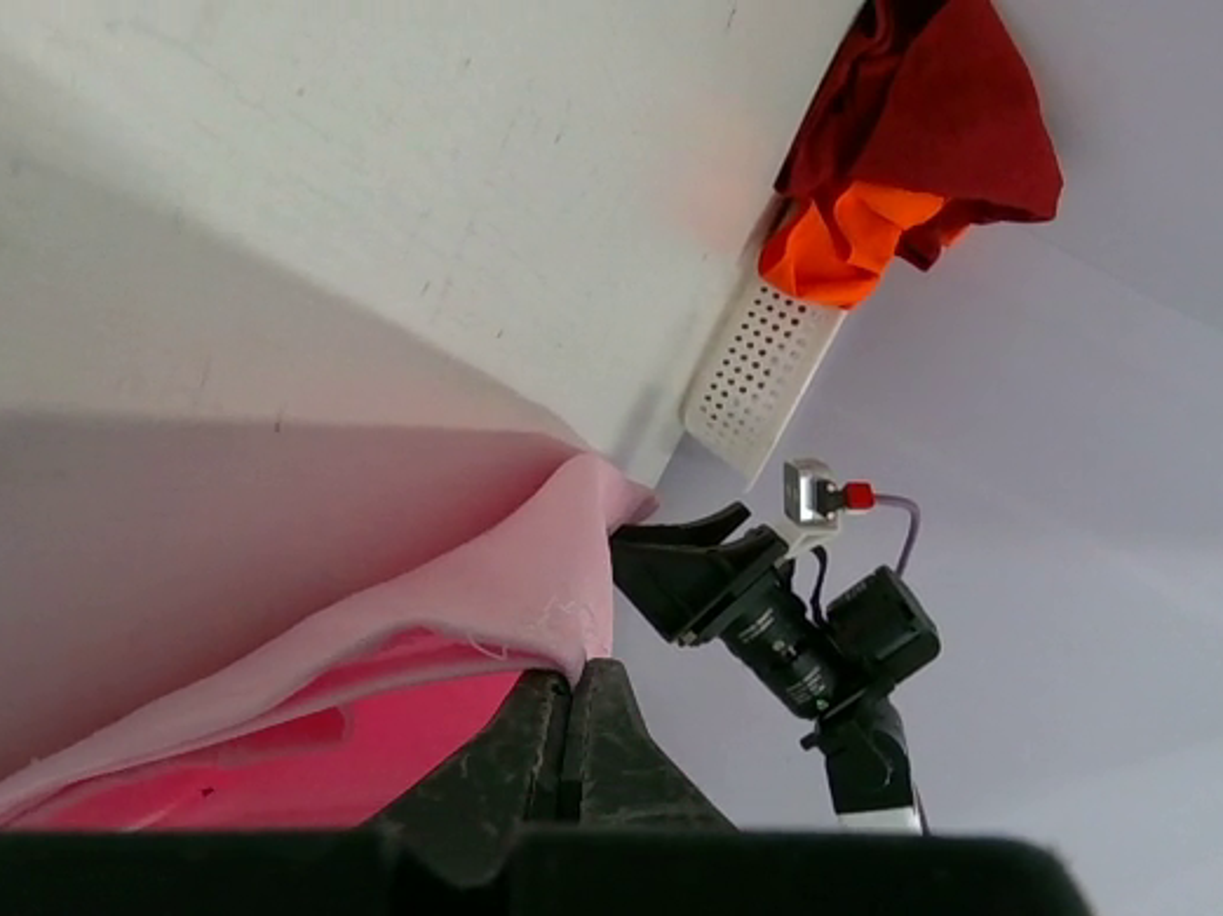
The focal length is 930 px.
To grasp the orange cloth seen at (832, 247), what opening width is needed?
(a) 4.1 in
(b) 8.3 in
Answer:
a
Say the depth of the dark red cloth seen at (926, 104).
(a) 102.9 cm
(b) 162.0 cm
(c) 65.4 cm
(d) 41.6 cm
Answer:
c
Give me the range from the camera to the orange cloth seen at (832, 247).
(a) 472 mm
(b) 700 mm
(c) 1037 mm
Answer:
b
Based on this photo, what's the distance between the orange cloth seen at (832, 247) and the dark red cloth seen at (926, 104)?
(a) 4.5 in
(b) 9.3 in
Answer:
a
